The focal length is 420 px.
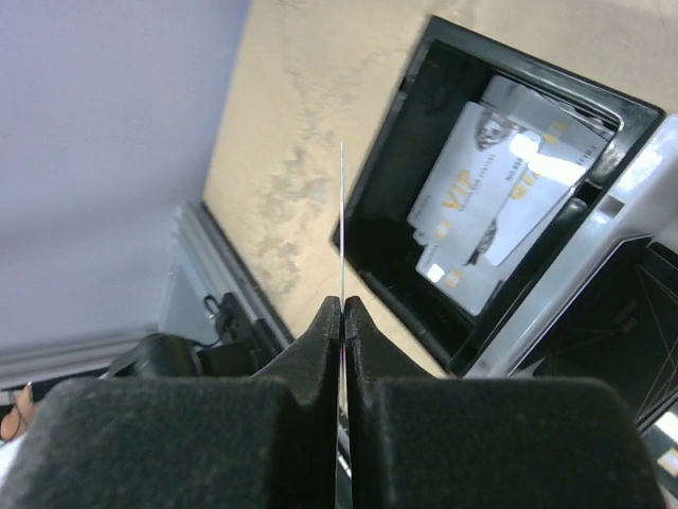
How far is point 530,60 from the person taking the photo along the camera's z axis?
0.171 metres

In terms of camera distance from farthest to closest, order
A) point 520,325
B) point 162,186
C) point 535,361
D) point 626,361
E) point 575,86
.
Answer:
point 162,186
point 535,361
point 626,361
point 520,325
point 575,86

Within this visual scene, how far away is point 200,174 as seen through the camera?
632 millimetres

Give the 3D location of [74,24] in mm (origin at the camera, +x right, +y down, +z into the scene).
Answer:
(-287, -249, 435)

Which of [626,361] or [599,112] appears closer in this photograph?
[599,112]

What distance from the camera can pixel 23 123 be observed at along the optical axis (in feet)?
1.530

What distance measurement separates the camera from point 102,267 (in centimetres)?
64.7

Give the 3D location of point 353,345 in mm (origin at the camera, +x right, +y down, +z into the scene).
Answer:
(2, 20, 98)

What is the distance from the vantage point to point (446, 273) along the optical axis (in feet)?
0.887

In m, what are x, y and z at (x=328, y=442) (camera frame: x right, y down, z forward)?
(-0.002, 0.024, 0.056)

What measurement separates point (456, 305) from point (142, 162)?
1.619 feet

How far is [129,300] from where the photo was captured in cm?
71.8

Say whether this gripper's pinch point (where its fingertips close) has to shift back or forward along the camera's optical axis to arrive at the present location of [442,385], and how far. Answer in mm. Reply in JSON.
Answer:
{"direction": "back", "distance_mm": 116}

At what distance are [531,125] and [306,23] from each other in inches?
10.87

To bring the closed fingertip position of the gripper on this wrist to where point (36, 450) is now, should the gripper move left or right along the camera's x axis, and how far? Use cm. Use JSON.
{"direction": "left", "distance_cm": 2.2}

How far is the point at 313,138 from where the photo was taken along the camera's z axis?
0.408m

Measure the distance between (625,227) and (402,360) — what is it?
0.407 ft

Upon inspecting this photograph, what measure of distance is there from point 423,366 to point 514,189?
0.508ft

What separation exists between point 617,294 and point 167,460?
23.2cm

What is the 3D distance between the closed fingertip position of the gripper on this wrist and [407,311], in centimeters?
13.4

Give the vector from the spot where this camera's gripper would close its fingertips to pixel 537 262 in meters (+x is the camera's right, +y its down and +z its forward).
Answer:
(0.082, -0.015, 0.024)

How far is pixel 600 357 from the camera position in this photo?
0.212 metres

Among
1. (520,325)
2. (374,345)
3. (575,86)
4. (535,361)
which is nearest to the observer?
(374,345)

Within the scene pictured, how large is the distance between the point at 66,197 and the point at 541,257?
1.945 feet

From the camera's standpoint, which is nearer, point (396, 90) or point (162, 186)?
point (396, 90)

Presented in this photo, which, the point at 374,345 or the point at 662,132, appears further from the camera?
the point at 662,132

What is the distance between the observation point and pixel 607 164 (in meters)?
0.152
